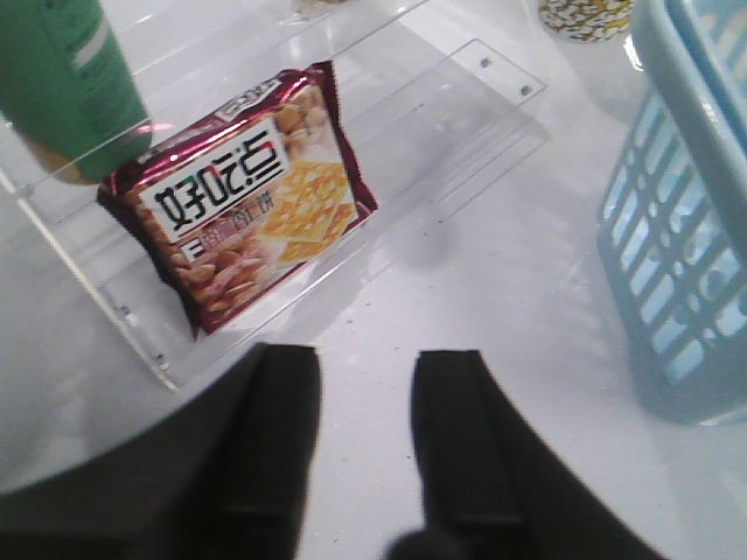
If the maroon-edged cracker packet at (255, 189) were slid straight up to the top edge of the photo, would it still be in the right half? Answer in JSON.

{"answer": "no"}

Held up as a printed transparency and seen from its printed side, which side of the maroon-edged cracker packet at (255, 189) would the green bottle at (68, 93) be on, left or right? Answer in JSON.

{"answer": "left"}

Reading the image line by line, starting at the top like a page of text, which of the maroon-edged cracker packet at (255, 189) or the green bottle at (68, 93) comes later? Answer in JSON.

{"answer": "the maroon-edged cracker packet"}

